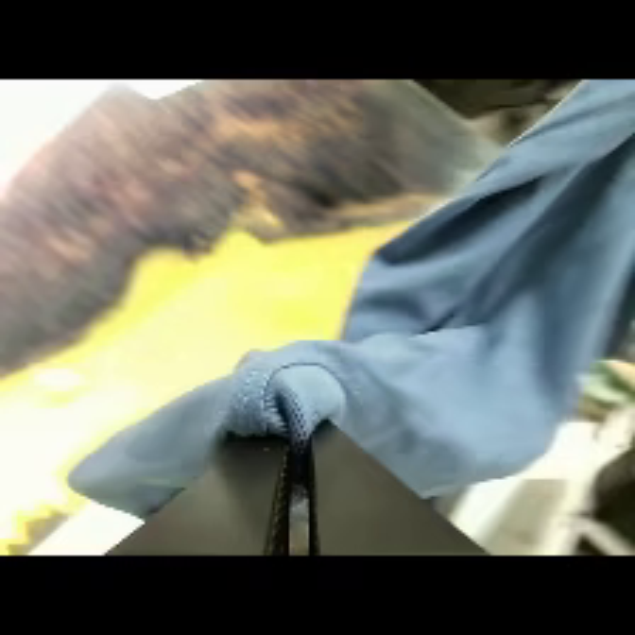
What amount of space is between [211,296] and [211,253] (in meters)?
0.068

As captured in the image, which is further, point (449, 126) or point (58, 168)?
point (449, 126)

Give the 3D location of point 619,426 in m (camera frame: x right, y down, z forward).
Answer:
(0.422, 0.128, 0.887)

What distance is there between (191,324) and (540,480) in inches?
18.14

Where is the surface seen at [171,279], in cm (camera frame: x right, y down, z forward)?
(-15.3, -6.1, 84.2)

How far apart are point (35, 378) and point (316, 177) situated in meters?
0.514

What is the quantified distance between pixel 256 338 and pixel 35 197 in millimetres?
325

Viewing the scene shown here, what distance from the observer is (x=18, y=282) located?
0.774 metres

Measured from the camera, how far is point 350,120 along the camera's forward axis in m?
1.132

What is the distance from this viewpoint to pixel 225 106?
1042 millimetres

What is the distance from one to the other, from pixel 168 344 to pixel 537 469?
18.49 inches

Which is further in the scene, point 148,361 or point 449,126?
point 449,126

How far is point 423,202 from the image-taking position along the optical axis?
107.6cm

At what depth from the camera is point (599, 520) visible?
78.0 centimetres

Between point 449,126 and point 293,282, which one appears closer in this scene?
point 293,282

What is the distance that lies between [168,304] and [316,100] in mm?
502

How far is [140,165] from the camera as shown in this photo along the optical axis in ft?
3.021

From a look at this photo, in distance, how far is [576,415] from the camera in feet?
2.956

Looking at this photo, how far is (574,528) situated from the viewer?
76.9 cm

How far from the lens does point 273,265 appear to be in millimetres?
903

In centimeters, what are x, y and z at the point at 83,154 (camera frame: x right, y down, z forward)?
(-28.0, -23.0, 89.7)
